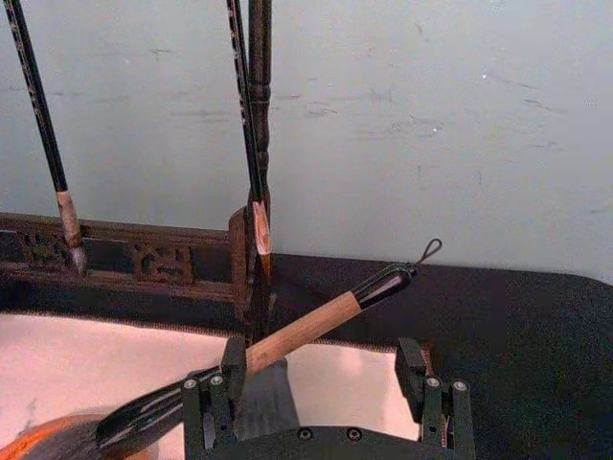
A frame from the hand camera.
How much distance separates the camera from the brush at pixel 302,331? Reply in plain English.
199 millimeters, roughly.
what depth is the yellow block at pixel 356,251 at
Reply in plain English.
I can't see the yellow block here.
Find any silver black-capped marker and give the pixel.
I don't see any silver black-capped marker in this image.
